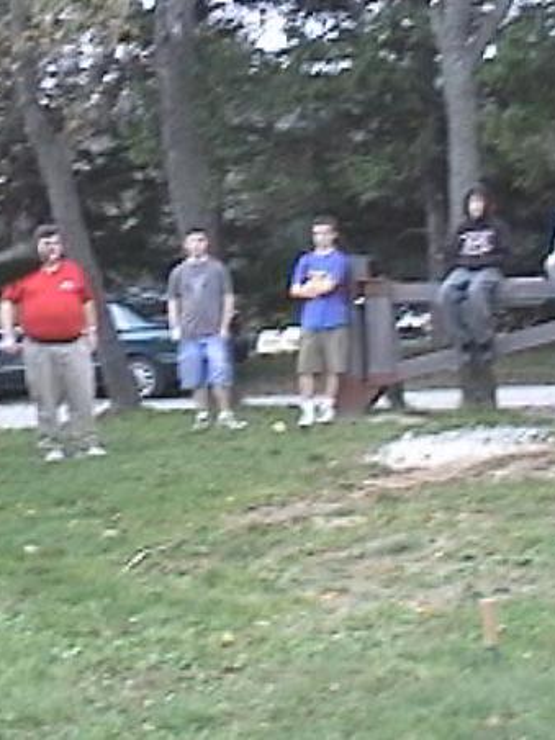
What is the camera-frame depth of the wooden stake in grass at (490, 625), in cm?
706.2
